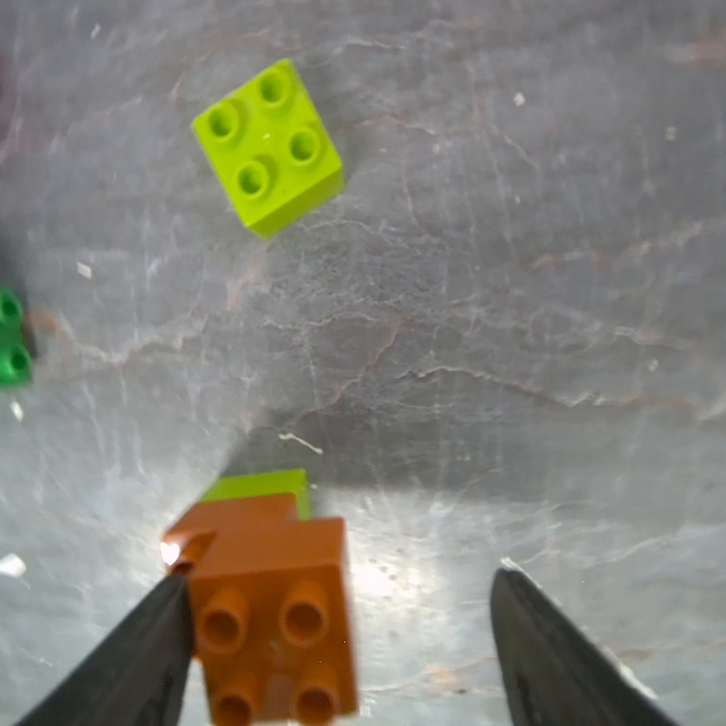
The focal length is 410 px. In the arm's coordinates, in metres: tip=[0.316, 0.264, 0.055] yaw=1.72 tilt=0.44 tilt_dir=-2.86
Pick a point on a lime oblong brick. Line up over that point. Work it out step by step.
Lime oblong brick: at (276, 482)
Going straight down, the gripper lands at: (345, 593)
Error right in the image ≈ -0.024 m
Error up in the image ≈ 0.014 m
Image right, in the arm's axes = (cos(yaw), sin(yaw)) = (cos(1.72), sin(1.72)) = (-0.149, 0.989)
Image up, in the arm's axes = (-sin(yaw), cos(yaw)) = (-0.989, -0.149)
Move = error right × image right + error up × image up = -0.024 × (-0.149, 0.989) + 0.014 × (-0.989, -0.149) = (-0.010, -0.026) m
Goal = tip + move = (0.316, 0.264) + (-0.010, -0.026) = (0.306, 0.238) m
Length of the move = √((-0.010)² + (-0.026)²) = 0.028 m
Lined up already (within 0.02 m)? 0.028 ≥ 0.02, so no
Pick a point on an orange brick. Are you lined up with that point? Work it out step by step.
Orange brick: at (268, 593)
Going straight down, the gripper lands at: (345, 593)
Error right in the image ≈ -0.015 m
Error up in the image ≈ 0.008 m
Image right, in the arm's axes = (cos(yaw), sin(yaw)) = (cos(1.72), sin(1.72)) = (-0.149, 0.989)
Image up, in the arm's axes = (-sin(yaw), cos(yaw)) = (-0.989, -0.149)
Move = error right × image right + error up × image up = -0.015 × (-0.149, 0.989) + 0.008 × (-0.989, -0.149) = (-0.006, -0.016) m
Goal = tip + move = (0.316, 0.264) + (-0.006, -0.016) = (0.310, 0.248) m
Length of the move = √((-0.006)² + (-0.016)²) = 0.017 m
Lined up (within 0.02 m)? 0.017 < 0.02, so yes
